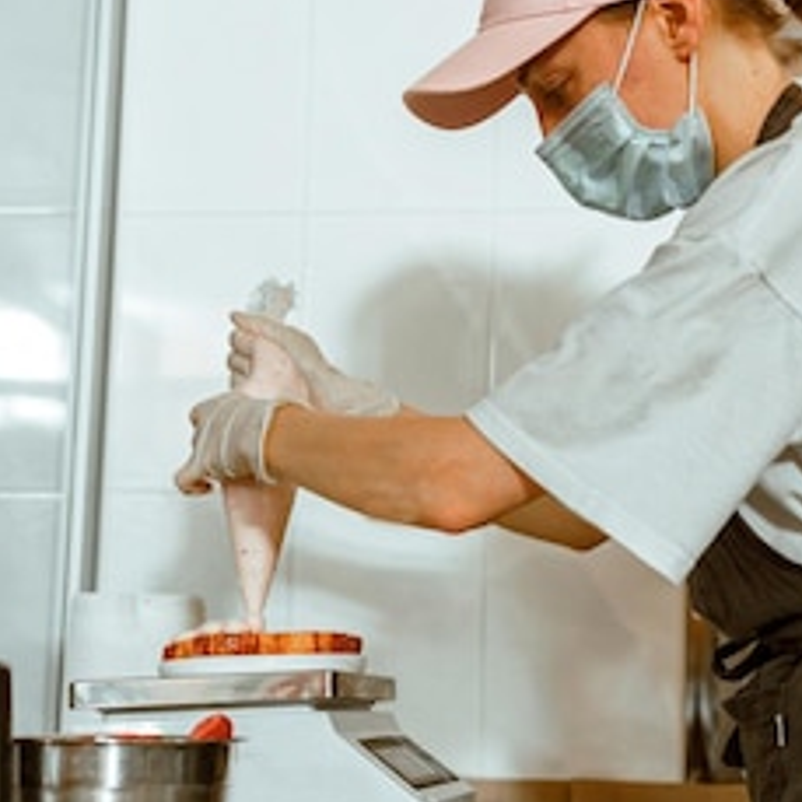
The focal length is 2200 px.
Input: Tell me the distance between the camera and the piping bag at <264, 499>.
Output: approx. 6.3 ft
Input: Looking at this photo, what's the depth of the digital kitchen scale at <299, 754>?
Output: approx. 5.5 ft
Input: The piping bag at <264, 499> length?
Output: approx. 1.0 ft
